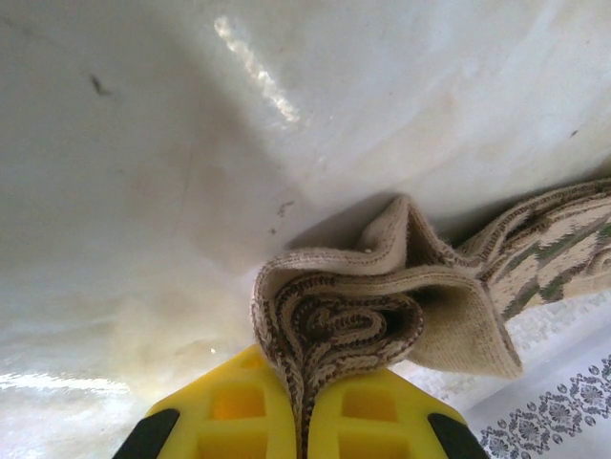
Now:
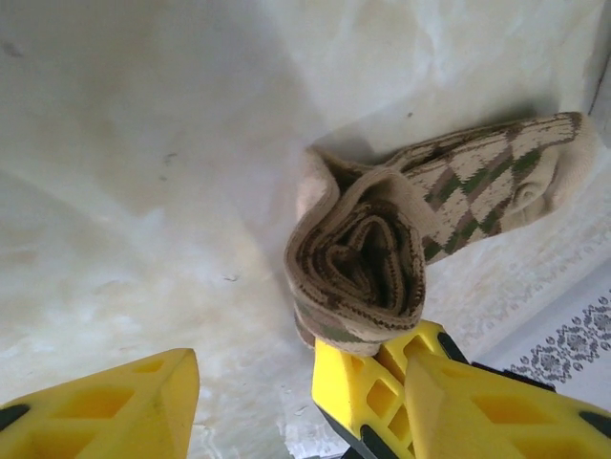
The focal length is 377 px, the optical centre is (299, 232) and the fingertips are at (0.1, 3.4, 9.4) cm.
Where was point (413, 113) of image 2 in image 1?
[577, 132]
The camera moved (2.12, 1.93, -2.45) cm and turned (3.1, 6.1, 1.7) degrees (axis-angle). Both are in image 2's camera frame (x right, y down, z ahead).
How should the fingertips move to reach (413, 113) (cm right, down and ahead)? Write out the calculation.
Same point in image 1: (577, 132)
Lens distortion: small
Corrected for the turn = (577, 132) rotated by (-3.1, -6.1, -1.7) degrees = (514, 153)
Parallax in x = 514 - 413 = 101 px
Pixels from centre = 514 - 299 = 215 px
Depth = (focal length * move right - pixels from centre * move ahead) / parallax = (377 * 2.12 - 215 * (-2.45)) / 101 = (799.24 - (-526.75)) / 101 = 1325.99 / 101 = 13.1 cm
Right of the camera = (x - centre x) * depth / focal length = (413 - 299) * 13.1 / 377 = 4.0 cm
Down from the camera = (y - centre y) * depth / focal length = (113 - 232) * 13.1 / 377 = -4.1 cm
From the fingertips = (right, down, depth) - fingertips = (4.0, -4.1, 13.1) - (0.1, 3.4, 9.4) = (3.9, -7.5, 3.7) cm
Between the fingers? no
